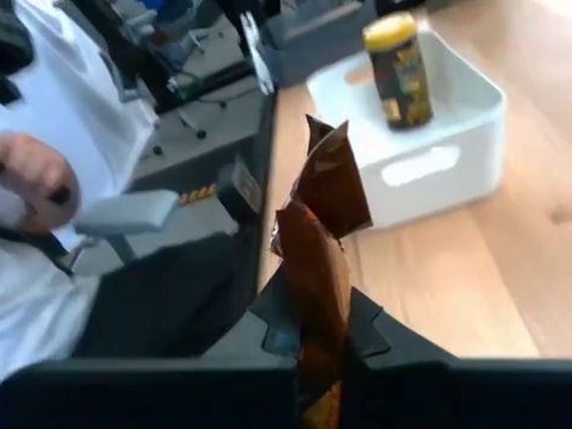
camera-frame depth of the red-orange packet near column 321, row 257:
7.4cm.
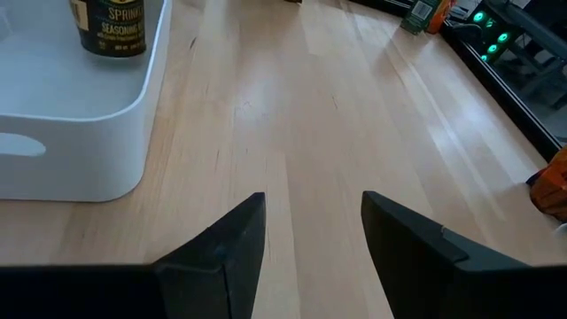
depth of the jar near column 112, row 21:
21.8cm.
